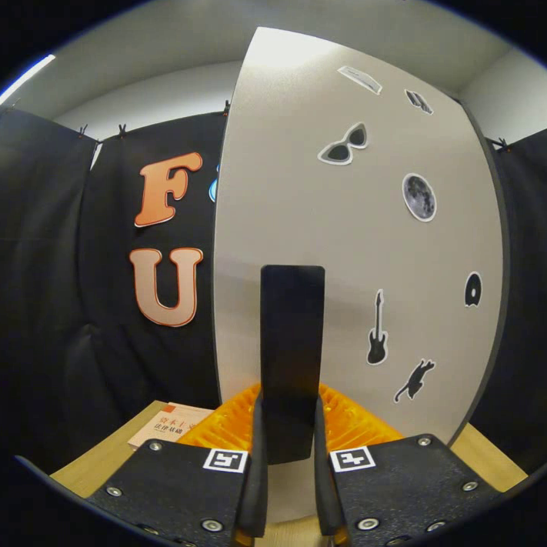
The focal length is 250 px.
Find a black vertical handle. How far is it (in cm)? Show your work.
Position in the image: (291, 307)
Edges: (260, 364), (320, 365)
Span in pixels = √((320 − 260)² + (365 − 364)²) = 60 px
Physical span ≈ 3.3 cm
Depth = focal length × physical span / span in pixels = 250 × 3.3 / 60 = 13.8 cm
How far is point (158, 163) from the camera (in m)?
0.766
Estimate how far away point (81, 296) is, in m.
0.720
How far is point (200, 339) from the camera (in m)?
0.777
